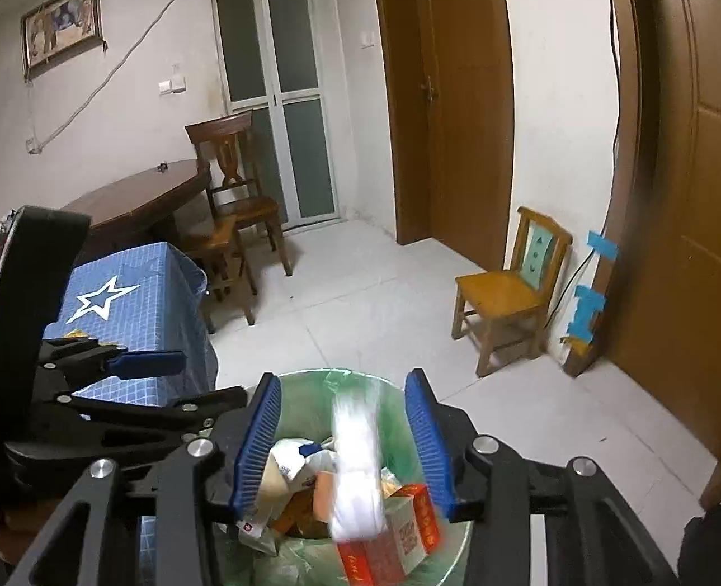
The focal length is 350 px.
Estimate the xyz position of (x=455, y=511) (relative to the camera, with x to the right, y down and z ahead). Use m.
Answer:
(0.022, 0.049, 0.064)

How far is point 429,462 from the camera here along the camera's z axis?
8.6 centimetres

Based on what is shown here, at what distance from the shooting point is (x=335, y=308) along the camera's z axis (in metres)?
1.625

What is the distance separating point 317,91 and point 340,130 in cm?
32.6

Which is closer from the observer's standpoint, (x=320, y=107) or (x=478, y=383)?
(x=478, y=383)

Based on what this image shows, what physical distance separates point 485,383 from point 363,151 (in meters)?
1.730

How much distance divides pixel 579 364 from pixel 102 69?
2.936m

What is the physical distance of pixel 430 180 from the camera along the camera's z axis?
1.959m

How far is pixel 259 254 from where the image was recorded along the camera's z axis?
2.204 meters

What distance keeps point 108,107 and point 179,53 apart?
0.566 metres

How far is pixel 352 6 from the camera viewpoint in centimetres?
160.1

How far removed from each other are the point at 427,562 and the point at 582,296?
1050mm

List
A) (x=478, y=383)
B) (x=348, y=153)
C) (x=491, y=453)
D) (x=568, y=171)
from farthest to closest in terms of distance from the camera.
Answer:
(x=348, y=153), (x=478, y=383), (x=568, y=171), (x=491, y=453)

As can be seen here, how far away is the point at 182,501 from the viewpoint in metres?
0.056

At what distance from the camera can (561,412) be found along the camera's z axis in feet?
3.182

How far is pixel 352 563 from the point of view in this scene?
0.153 metres

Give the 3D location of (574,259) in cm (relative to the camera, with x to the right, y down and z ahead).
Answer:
(70.9, -11.5, 97.3)

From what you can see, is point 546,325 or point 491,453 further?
point 546,325

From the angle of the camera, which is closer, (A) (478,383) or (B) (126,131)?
(A) (478,383)

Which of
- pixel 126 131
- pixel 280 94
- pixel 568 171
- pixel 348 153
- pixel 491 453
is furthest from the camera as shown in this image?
pixel 348 153

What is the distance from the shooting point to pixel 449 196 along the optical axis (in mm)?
1839

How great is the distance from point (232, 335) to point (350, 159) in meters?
1.549

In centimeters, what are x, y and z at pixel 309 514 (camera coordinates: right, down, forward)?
(-4.7, 21.2, 27.7)
